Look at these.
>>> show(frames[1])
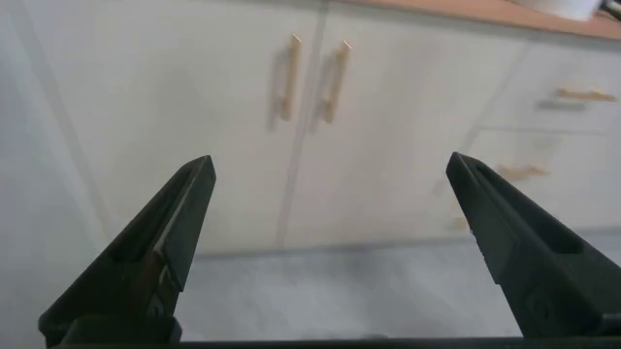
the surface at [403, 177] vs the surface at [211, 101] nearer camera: surface at [211, 101]
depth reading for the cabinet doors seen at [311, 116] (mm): 598
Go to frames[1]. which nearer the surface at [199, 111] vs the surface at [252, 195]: surface at [199, 111]
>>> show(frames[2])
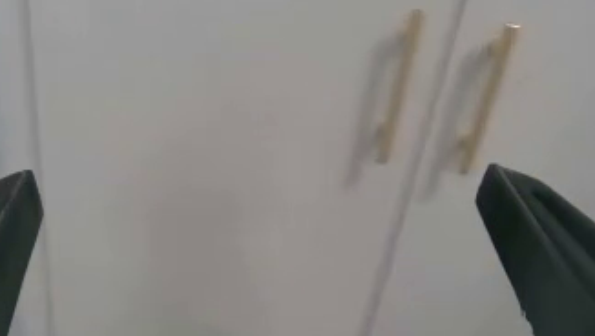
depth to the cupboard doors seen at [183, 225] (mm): 650
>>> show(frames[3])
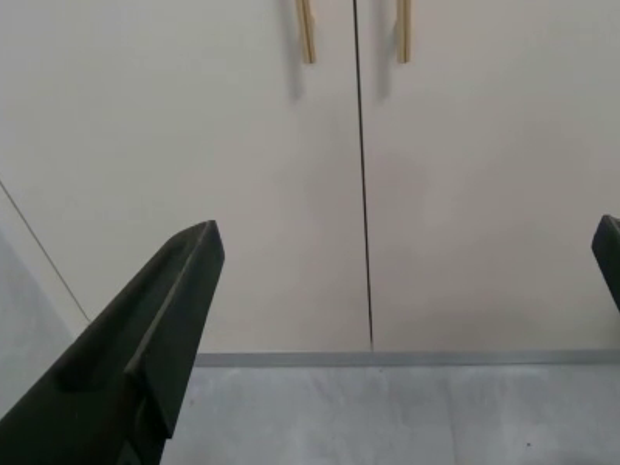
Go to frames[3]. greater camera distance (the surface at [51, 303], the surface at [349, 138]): surface at [51, 303]
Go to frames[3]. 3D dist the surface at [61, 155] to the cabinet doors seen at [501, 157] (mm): 447
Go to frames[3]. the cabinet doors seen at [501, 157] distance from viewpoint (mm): 505
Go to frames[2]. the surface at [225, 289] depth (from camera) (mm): 693
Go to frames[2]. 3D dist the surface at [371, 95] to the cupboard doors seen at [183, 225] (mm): 242
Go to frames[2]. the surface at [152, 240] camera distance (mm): 657
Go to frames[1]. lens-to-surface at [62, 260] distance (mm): 574
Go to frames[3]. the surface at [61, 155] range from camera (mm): 549
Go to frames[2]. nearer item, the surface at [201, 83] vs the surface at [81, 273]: surface at [201, 83]
